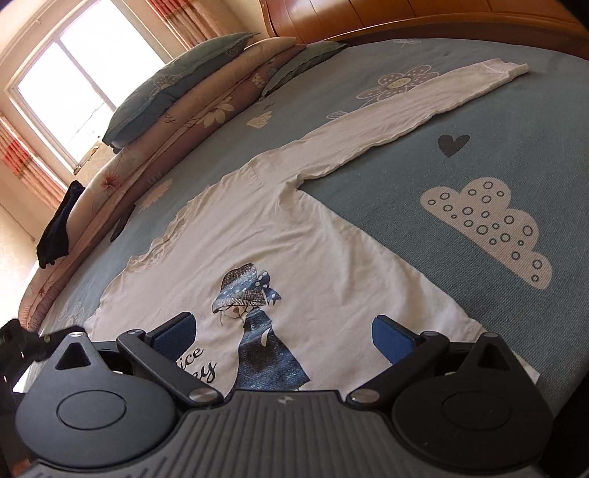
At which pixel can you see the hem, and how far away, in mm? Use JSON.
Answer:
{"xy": [475, 327], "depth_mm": 127}

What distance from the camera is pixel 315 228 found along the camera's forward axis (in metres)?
0.266

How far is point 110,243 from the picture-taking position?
76.8cm

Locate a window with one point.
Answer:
(70, 88)

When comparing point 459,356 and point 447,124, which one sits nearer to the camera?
point 459,356

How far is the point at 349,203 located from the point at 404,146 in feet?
0.335

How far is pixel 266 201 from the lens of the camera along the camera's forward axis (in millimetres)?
343

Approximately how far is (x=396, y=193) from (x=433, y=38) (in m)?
0.645

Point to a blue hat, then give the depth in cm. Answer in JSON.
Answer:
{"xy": [246, 290], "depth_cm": 26.1}

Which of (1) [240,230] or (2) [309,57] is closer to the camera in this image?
(1) [240,230]

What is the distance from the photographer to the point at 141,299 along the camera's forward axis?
391mm

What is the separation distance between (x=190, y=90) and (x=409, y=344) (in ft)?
3.501

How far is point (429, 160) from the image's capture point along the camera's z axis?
0.239 metres

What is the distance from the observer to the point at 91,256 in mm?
862

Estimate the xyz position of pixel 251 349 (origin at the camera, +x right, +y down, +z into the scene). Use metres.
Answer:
(-0.027, 0.079, 0.214)

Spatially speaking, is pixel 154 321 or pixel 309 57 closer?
pixel 154 321

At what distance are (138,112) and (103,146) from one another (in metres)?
1.796

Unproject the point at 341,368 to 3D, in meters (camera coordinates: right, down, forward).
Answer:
(0.036, 0.076, 0.166)

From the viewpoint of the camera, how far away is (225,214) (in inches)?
15.59

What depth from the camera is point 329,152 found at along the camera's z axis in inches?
13.45
